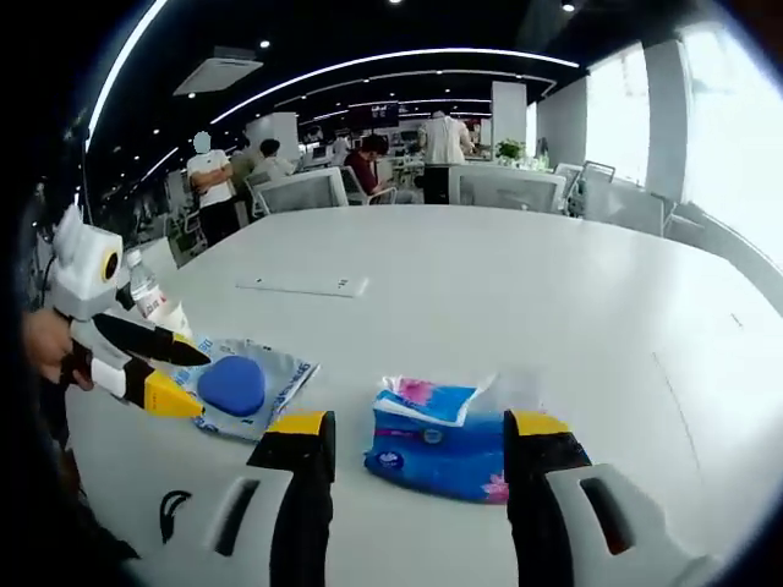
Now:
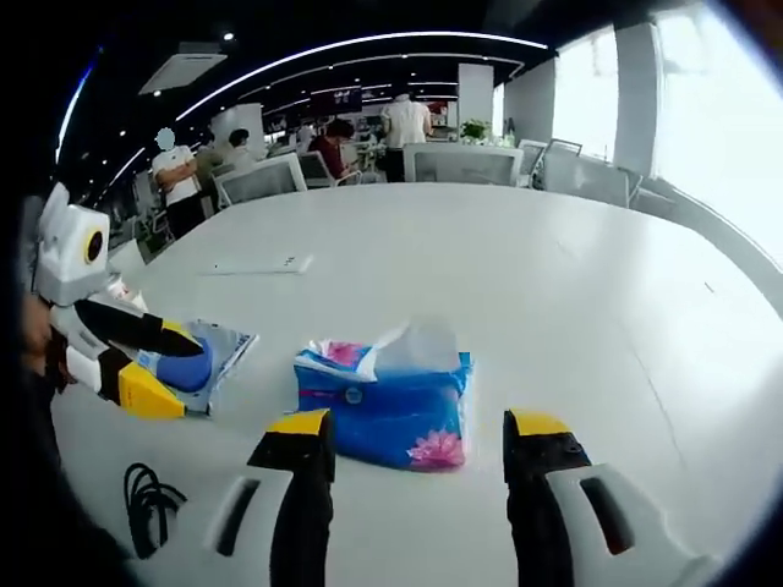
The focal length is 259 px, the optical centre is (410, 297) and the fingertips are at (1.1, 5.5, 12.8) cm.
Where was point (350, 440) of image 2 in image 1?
[424, 476]
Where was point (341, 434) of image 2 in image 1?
[416, 470]
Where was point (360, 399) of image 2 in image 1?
[439, 439]
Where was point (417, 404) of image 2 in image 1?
[494, 444]
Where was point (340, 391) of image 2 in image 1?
[419, 432]
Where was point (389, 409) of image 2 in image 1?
[467, 448]
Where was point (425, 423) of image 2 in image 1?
[498, 461]
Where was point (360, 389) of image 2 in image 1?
[441, 430]
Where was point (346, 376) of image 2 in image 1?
[429, 418]
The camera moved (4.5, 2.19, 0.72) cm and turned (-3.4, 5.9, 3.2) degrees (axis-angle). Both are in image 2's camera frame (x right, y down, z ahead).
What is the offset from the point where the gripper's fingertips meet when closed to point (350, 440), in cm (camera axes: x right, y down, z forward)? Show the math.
Same point in image 1: (424, 476)
Lens distortion: too large to triangulate
Estimated depth ≈ 16.3 cm
Right of the camera ≈ -4.4 cm
Down from the camera ≈ 10.5 cm
Offset = (right, down, depth) - fingertips = (-4.4, 10.5, 16.3) - (1.1, 5.5, 12.8) = (-5.5, 5.0, 3.5) cm
Would the fingertips close on that exact spot? no
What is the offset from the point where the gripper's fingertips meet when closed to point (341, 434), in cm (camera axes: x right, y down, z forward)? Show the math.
Same point in image 1: (416, 470)
Lens distortion: too large to triangulate
Estimated depth ≈ 16.5 cm
Right of the camera ≈ -5.0 cm
Down from the camera ≈ 10.1 cm
Offset = (right, down, depth) - fingertips = (-5.0, 10.1, 16.5) - (1.1, 5.5, 12.8) = (-6.1, 4.6, 3.7) cm
Would the fingertips close on that exact spot? no
